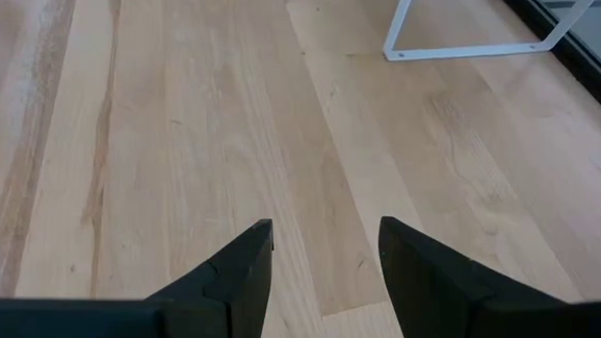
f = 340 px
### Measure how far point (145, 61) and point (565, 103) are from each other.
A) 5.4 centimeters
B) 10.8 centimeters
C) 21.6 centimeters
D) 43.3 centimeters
D

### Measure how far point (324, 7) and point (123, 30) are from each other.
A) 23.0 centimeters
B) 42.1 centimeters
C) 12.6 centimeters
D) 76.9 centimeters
A

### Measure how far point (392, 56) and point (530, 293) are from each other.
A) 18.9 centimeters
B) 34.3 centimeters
B

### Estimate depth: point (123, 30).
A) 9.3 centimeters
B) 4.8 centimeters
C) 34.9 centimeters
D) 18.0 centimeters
C

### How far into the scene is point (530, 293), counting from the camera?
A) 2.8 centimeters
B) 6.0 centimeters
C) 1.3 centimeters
B

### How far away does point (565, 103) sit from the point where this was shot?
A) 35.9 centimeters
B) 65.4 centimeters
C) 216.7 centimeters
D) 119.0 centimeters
A

